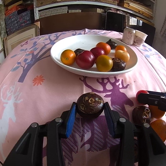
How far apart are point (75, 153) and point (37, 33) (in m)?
1.18

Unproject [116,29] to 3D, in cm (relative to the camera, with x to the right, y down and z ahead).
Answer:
(42.7, -73.1, 87.2)

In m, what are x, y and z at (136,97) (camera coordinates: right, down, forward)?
(0.104, 0.028, 0.137)

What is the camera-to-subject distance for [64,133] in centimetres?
6.4

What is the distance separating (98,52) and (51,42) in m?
0.26

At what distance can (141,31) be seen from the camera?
95.4 cm

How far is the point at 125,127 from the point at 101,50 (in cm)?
17.6

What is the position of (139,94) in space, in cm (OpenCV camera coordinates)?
(10.2, 2.1, 12.4)

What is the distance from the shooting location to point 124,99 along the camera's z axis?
0.14 m

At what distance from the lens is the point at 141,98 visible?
119 mm

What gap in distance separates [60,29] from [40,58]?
90.4 cm

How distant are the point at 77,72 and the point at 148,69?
9.36 inches

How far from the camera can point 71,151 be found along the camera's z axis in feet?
0.29

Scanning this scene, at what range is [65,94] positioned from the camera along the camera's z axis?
0.15 metres

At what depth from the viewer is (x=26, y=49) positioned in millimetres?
317

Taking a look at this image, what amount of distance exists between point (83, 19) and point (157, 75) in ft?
3.43

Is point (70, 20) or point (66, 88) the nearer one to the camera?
point (66, 88)

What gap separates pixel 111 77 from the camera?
18.0cm

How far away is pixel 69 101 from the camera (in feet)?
0.47

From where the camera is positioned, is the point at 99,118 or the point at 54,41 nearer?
the point at 99,118

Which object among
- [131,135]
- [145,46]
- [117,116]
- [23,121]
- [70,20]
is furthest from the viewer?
[70,20]

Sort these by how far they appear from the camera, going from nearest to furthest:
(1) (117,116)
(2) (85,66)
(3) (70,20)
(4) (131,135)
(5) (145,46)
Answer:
1. (4) (131,135)
2. (1) (117,116)
3. (2) (85,66)
4. (5) (145,46)
5. (3) (70,20)
